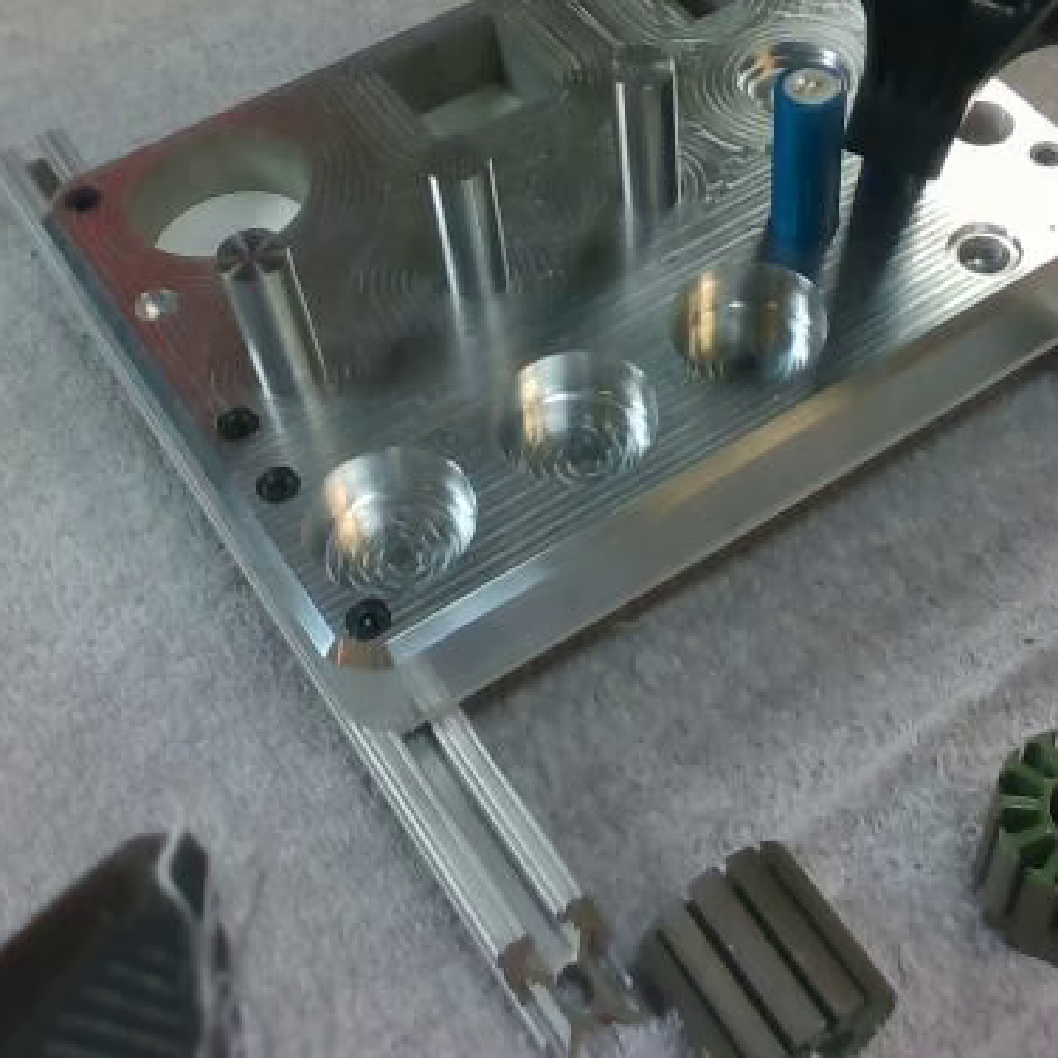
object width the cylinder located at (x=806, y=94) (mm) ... 16
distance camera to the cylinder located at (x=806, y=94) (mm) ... 404
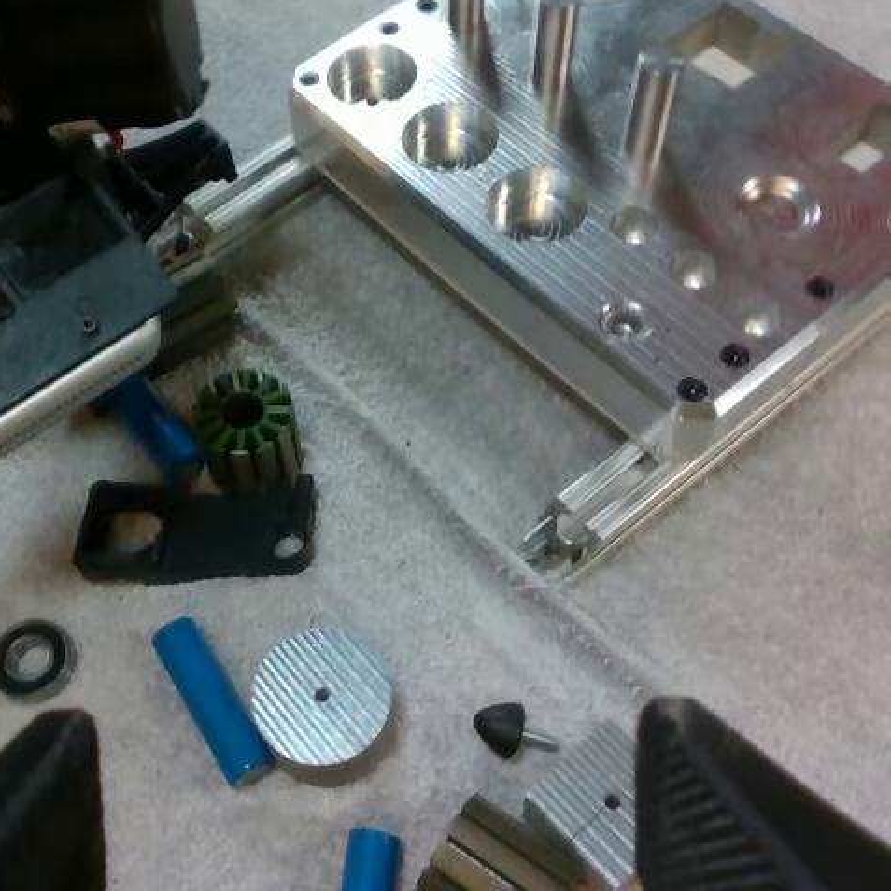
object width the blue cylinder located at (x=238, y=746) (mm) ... 17
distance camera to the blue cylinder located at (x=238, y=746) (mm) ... 402
